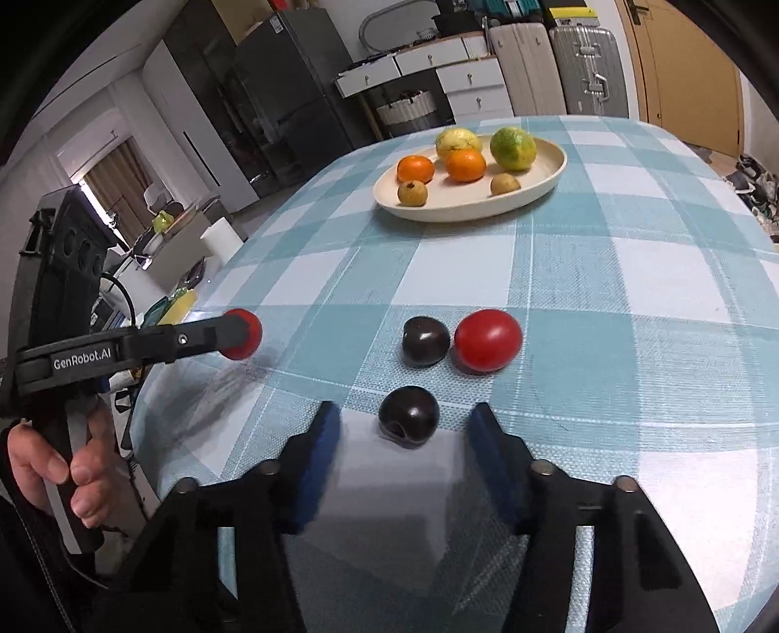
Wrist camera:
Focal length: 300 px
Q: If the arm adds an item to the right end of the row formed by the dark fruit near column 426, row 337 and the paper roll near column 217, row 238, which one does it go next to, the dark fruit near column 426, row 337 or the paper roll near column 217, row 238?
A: The dark fruit.
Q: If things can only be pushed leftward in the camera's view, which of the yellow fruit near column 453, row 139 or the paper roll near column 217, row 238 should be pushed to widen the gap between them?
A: The paper roll.
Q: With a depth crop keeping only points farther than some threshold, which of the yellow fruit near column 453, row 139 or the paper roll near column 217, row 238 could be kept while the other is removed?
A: The paper roll.
